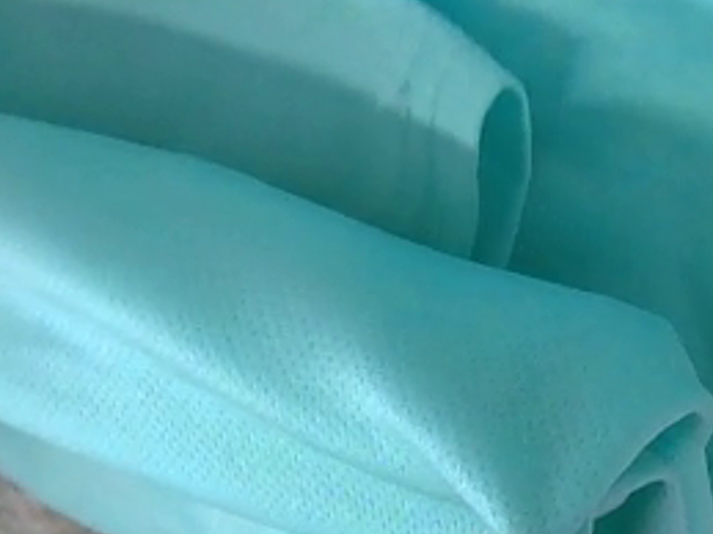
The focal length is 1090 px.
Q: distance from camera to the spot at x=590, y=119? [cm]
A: approx. 16.8 cm
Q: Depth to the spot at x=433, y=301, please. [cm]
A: approx. 14.4 cm
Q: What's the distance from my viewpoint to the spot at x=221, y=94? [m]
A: approx. 0.197 m
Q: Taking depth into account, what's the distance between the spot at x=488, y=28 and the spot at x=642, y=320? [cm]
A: approx. 5.4 cm
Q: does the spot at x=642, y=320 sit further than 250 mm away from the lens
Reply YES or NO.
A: NO
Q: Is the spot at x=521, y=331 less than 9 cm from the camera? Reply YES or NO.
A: NO
